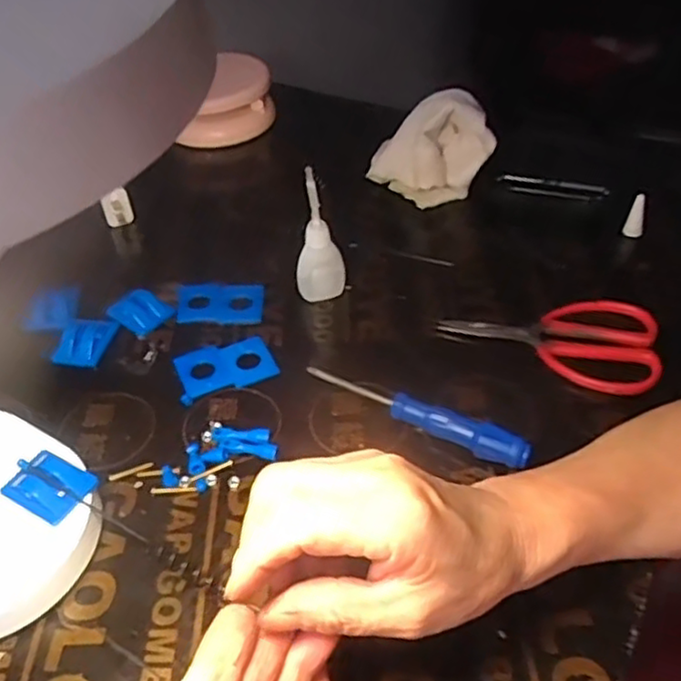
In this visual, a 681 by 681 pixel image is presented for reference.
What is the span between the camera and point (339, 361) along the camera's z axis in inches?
18.69

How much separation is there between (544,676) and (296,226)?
1.255 feet

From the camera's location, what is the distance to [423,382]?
0.46m

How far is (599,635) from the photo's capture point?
33.7cm

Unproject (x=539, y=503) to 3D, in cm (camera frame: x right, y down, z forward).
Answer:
(9.1, 7.4, 31.3)

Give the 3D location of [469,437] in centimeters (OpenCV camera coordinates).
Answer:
(7.7, 5.8, 41.0)

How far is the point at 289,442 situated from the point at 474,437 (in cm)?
11.5

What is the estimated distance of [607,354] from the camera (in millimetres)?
462

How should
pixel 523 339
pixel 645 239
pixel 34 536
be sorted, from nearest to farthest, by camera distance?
pixel 34 536, pixel 523 339, pixel 645 239

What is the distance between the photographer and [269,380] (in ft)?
1.53

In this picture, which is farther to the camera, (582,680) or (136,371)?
(136,371)

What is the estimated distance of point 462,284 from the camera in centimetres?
54.5

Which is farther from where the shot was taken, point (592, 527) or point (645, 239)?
point (645, 239)

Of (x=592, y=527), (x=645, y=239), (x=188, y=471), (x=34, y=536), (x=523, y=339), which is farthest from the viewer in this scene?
(x=645, y=239)

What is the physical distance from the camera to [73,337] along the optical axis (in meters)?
0.50

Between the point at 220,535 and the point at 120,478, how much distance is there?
0.08 metres

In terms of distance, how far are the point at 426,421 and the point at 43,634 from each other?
0.24 meters

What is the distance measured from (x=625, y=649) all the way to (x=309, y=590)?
0.17m

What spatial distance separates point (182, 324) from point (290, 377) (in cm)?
10.4

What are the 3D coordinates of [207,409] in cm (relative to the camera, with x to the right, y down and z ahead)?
(-8.8, 4.5, 45.2)

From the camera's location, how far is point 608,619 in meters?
0.34

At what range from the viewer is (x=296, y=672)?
0.27 meters

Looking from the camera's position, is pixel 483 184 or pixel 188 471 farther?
pixel 483 184
